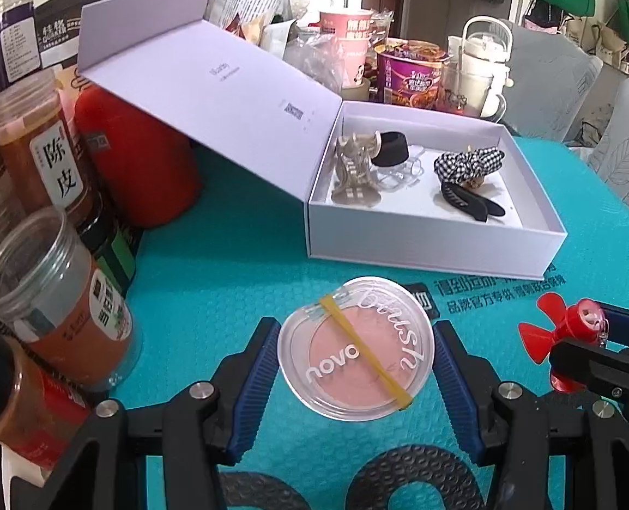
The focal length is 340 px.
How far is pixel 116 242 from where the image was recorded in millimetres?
248

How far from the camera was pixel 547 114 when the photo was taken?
0.615m

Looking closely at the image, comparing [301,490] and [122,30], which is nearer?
[301,490]

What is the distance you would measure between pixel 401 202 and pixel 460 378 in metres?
0.275

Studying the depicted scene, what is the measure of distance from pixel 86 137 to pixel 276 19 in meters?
0.452

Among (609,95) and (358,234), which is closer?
(358,234)

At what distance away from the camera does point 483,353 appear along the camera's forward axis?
0.217 m

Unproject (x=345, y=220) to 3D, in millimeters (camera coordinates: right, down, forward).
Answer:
(24, -26, 255)

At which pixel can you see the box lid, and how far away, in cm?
(207, 88), 25.9 cm

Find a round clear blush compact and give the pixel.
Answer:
(354, 356)

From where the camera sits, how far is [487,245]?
0.246m

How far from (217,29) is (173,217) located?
240 mm

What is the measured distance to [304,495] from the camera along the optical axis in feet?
0.519

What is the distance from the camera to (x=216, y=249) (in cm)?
29.8

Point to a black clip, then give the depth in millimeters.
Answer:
[469,202], 314 millimeters

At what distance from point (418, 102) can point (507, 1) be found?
1743mm

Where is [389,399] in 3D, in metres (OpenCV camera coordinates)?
(0.024, 0.049, 0.103)

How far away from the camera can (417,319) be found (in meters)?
0.115

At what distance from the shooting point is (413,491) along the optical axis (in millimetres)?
155

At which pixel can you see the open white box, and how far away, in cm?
[436, 251], 26.0 cm

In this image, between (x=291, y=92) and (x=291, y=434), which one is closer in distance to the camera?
(x=291, y=434)

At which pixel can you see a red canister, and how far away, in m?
[141, 164], 0.271 m

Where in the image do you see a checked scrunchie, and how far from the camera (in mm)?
(469,167), 316 mm
